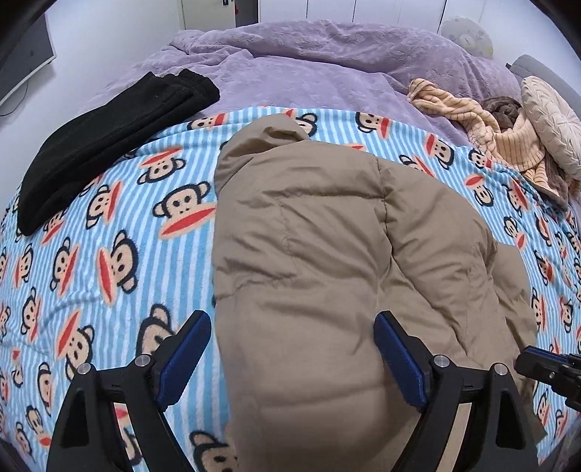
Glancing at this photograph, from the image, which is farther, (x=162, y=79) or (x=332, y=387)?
(x=162, y=79)

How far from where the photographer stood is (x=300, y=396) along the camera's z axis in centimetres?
9.0

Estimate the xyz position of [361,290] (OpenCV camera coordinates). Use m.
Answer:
(0.038, 0.029, 0.117)

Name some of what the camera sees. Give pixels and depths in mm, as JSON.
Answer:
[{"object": "bulky tan padded jacket", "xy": [308, 238], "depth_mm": 128}, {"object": "folded black garment", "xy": [114, 134], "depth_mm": 285}, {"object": "monkey-print blanket", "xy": [103, 264], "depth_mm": 210}, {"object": "puffy tan jacket", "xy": [327, 264], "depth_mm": 122}]

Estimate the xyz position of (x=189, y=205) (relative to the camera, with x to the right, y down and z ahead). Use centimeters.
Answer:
(-12.1, -3.8, 25.5)

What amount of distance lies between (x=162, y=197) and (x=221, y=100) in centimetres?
28.5

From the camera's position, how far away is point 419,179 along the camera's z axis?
0.461 ft

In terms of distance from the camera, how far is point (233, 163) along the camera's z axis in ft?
0.605

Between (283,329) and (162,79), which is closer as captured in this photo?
(283,329)

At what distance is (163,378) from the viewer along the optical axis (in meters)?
0.058

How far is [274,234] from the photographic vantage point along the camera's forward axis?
13.2 centimetres

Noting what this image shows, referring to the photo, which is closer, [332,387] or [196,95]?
[332,387]

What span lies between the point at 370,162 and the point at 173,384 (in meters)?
0.166

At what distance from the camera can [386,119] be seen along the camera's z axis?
36.6cm

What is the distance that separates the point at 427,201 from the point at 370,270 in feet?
0.208

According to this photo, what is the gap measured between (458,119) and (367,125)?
340 mm

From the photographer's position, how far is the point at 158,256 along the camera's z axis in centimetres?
22.0

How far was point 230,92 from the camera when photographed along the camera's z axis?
0.433 m
